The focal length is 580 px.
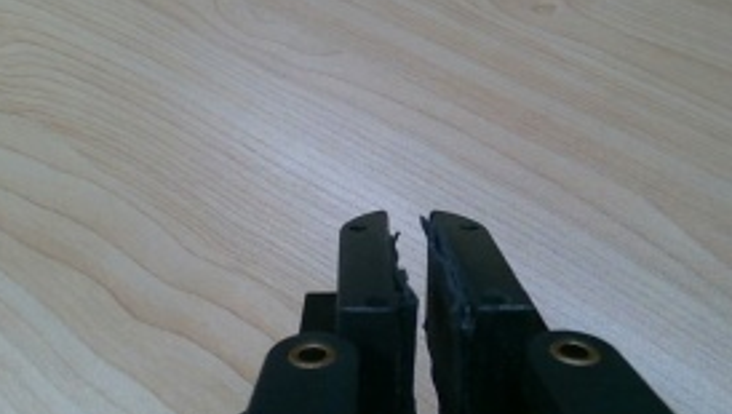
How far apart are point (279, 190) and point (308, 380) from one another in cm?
14.1

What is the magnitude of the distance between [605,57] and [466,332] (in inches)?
7.09

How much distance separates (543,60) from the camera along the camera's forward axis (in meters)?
0.224

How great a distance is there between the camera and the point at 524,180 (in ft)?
0.644

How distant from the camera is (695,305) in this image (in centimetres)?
16.9

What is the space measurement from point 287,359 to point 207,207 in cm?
14.0

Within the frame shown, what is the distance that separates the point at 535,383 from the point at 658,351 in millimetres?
116

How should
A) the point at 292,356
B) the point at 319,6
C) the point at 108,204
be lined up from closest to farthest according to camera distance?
1. the point at 292,356
2. the point at 108,204
3. the point at 319,6

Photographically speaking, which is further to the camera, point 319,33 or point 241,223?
point 319,33

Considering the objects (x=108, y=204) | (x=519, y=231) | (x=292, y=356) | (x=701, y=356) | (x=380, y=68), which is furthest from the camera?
(x=380, y=68)

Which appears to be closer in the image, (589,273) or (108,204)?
(589,273)

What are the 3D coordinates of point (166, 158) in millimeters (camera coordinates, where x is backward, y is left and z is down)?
(-216, 74, -18)

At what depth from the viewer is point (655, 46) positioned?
0.222m

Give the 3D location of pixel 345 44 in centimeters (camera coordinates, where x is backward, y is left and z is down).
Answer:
(-23.8, 0.8, -6.6)

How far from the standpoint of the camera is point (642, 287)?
0.569ft

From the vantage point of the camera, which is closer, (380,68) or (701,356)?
(701,356)

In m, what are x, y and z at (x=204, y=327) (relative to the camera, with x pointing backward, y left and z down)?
(-0.179, 0.050, 0.037)

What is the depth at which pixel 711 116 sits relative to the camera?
203 millimetres

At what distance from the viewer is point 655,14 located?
231 mm

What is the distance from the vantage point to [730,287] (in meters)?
0.171

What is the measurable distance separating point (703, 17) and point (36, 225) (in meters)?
0.263

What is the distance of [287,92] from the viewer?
0.228m

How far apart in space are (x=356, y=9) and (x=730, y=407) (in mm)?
195
